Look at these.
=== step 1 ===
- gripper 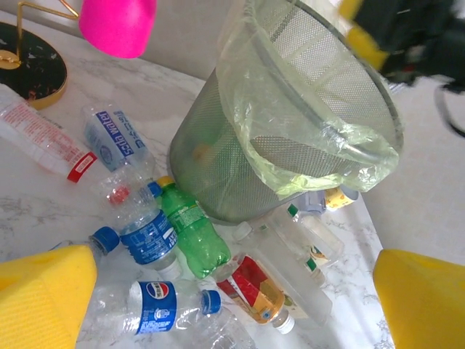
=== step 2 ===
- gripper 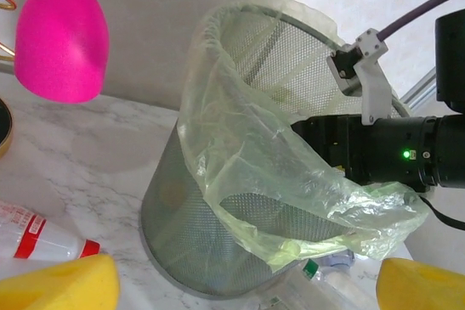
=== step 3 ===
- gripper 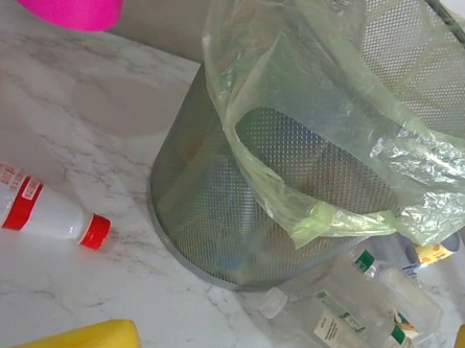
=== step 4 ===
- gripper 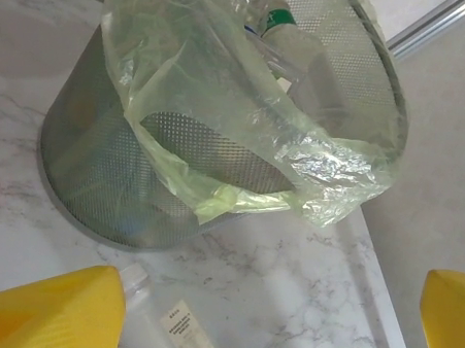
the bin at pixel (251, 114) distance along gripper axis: 13.1 centimetres
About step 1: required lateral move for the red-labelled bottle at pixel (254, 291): right
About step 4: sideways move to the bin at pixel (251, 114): left: 1.3 centimetres
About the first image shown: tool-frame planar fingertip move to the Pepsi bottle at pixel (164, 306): left: 8.1 centimetres, down: 21.8 centimetres
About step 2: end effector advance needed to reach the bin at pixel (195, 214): 19.7 centimetres
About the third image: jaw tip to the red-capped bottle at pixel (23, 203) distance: 31.4 centimetres
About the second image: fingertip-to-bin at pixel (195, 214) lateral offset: left: 5.4 centimetres
